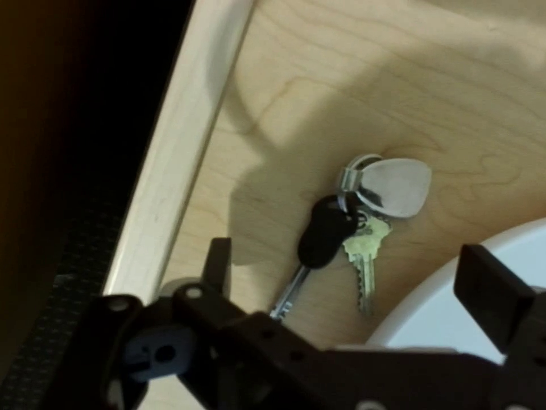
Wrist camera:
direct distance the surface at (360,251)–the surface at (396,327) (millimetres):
38
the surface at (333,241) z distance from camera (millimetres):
170
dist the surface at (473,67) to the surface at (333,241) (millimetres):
94
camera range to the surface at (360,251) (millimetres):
180
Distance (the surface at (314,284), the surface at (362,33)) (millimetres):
104
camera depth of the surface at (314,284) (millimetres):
182
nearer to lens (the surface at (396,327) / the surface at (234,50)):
surface at (234,50)
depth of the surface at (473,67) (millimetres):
176
